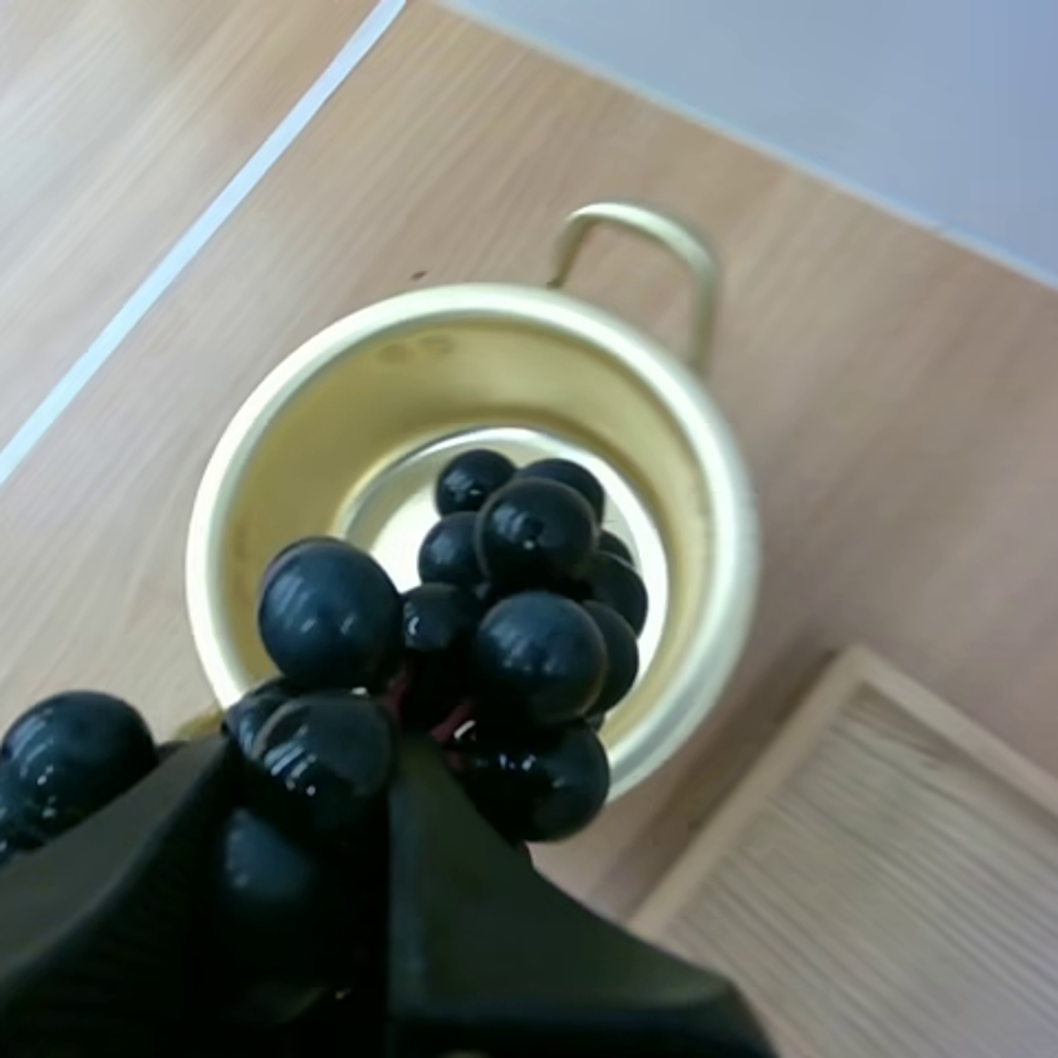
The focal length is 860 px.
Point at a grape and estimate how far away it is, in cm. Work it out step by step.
Position in the image: (505, 629)
Edges: (524, 719), (555, 595)
Size in the image = sqrt((555 - 524)**2 + (719 - 595)**2) = 128 px
True size ~ 1.8 cm
Depth = focal length * true size / size in the image = 860 * 1.8 / 128 = 12.1 cm
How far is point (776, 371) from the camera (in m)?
0.308
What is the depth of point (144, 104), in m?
0.423
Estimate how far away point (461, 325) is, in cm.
26.9
